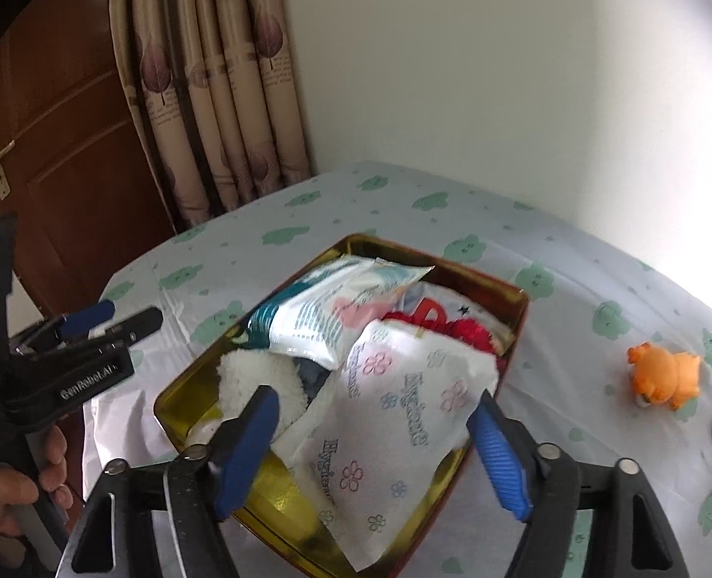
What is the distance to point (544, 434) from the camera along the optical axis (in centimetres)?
16.8

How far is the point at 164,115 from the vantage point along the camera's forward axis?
0.530 meters

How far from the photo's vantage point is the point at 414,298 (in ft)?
0.752

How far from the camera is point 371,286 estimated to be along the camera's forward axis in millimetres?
209

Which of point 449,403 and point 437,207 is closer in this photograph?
point 449,403

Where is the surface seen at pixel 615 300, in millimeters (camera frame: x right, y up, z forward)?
(288, -7, 252)

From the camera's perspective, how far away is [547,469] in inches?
2.23

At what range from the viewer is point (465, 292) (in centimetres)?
24.3

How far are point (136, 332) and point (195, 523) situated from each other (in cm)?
16.1

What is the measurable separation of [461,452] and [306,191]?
1.626ft

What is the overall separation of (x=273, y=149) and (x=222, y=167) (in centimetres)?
15.0

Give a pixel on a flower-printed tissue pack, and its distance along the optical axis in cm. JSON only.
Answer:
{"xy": [398, 418], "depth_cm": 13.4}

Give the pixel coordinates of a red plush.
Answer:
(452, 330)

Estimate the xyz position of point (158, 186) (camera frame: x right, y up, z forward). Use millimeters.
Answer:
(-484, 259, 611)

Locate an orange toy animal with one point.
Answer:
(666, 369)

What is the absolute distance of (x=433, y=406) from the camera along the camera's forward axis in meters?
0.134

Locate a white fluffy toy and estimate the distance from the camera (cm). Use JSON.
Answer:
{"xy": [258, 374], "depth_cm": 16.6}

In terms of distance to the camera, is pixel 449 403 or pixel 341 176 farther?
pixel 341 176

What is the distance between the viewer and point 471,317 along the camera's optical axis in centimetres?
22.2

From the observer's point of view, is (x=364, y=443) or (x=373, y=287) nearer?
(x=364, y=443)

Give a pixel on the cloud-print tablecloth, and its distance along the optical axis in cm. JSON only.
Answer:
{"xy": [596, 250], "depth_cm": 31.5}

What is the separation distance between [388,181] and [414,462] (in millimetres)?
481
